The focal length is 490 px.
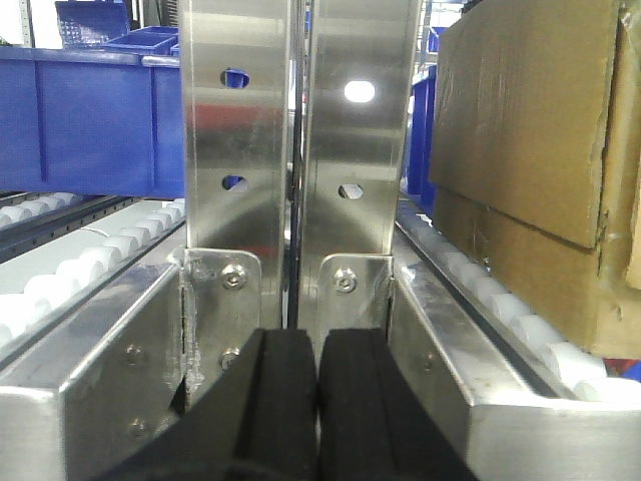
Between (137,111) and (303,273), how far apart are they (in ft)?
1.530

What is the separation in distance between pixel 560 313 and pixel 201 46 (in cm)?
24.3

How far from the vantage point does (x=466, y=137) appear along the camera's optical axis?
17.64 inches

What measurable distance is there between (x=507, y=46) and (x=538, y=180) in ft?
0.387

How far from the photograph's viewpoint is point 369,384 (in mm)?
85

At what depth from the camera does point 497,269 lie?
0.387 metres

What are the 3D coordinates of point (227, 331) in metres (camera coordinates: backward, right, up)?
(-0.272, -0.044, -0.061)

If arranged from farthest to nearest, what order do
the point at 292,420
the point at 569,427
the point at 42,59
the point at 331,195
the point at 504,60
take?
the point at 42,59, the point at 504,60, the point at 331,195, the point at 569,427, the point at 292,420

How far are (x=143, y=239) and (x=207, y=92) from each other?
21.0cm

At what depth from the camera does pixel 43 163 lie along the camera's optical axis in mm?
665

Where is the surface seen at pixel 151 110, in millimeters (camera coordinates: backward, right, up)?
(-644, -203, 140)

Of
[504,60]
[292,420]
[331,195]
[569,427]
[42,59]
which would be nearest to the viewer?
[292,420]

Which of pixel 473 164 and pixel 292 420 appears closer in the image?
pixel 292 420

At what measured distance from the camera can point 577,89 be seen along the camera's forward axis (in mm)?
266

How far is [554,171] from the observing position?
291mm

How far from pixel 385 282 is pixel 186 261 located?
0.359 feet

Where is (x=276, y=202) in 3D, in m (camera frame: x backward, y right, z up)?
(-0.261, -0.017, 0.008)

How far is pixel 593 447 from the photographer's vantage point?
0.437ft

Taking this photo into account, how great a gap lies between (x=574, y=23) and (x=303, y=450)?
0.283 m

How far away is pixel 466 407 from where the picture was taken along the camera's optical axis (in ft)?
0.446

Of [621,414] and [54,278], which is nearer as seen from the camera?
[621,414]

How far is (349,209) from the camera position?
0.257m

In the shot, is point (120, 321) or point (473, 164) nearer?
point (120, 321)
